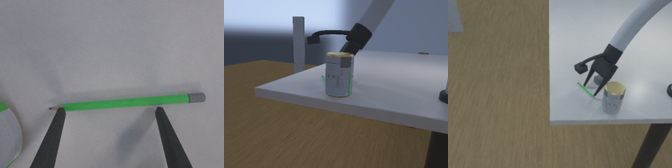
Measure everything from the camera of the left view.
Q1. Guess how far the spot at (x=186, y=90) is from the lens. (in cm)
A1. It's 12.1 cm away.

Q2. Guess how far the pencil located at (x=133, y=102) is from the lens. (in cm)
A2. It's 12.0 cm away.

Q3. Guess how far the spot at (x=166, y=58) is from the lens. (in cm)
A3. It's 11.8 cm away.

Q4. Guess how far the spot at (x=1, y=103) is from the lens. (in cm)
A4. It's 12.9 cm away.

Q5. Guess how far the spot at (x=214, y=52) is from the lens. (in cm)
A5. It's 11.5 cm away.

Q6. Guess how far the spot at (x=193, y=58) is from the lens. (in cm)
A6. It's 11.7 cm away.

